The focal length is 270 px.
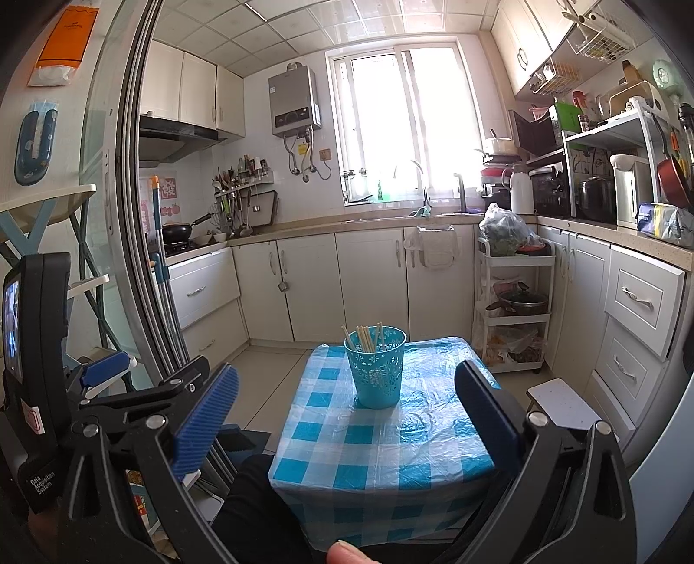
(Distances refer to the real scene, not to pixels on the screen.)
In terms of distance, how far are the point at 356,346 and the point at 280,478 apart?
0.338m

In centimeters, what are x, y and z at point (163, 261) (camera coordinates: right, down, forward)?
(-51.2, -8.2, 61.7)

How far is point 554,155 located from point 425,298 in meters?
1.102

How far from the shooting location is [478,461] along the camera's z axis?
1.156 ft

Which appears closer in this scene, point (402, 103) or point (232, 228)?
point (402, 103)

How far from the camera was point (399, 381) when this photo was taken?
1.829 feet

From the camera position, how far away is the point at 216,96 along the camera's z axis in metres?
1.452

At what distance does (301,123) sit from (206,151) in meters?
0.929

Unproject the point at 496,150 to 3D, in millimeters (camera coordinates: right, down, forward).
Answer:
(910, -856, 1272)

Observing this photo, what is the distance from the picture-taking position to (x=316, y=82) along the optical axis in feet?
5.303

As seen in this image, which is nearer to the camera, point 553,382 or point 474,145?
point 553,382

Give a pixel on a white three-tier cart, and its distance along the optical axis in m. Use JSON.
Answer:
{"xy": [517, 319], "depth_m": 1.035}

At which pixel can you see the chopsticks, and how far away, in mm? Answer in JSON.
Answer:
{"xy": [367, 338], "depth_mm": 607}

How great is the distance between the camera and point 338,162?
180.0cm

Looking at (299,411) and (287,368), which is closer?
(299,411)

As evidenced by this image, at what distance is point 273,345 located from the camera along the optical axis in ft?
5.783

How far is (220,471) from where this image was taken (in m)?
0.599

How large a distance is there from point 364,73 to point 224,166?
4.631 feet

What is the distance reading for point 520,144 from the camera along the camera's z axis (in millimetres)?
1090

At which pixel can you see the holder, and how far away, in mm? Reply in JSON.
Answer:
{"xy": [377, 368], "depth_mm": 518}
